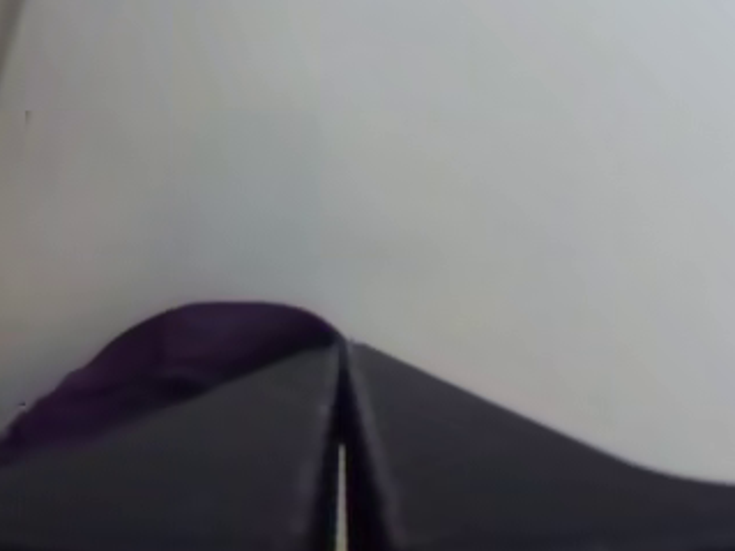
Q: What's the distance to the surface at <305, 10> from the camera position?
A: approximately 0.467 metres
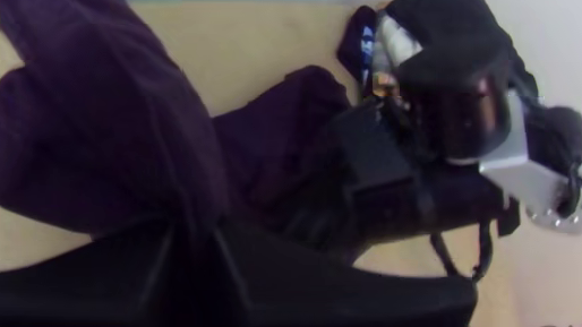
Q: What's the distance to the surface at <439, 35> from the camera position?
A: approximately 0.464 metres
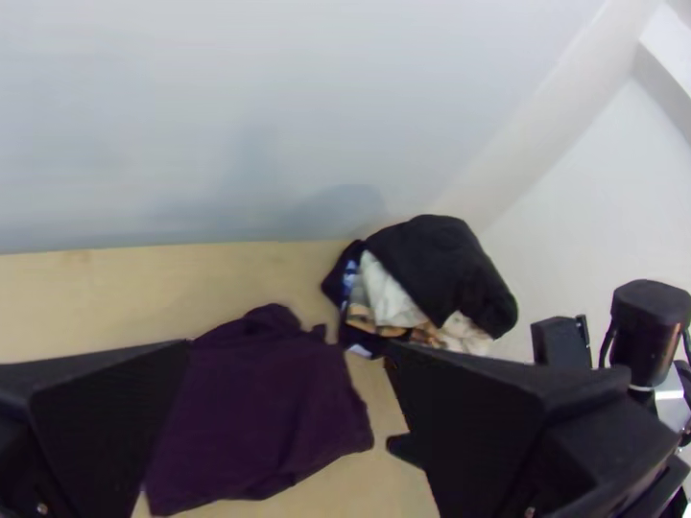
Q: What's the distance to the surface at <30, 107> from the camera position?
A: approximately 0.185 metres
